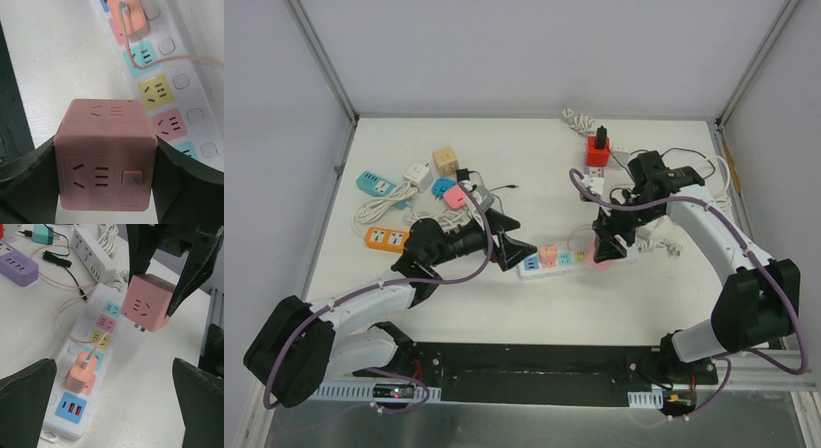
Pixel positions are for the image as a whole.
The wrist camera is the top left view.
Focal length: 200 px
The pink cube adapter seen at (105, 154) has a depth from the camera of 110 mm.
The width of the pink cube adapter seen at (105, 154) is 55 mm.
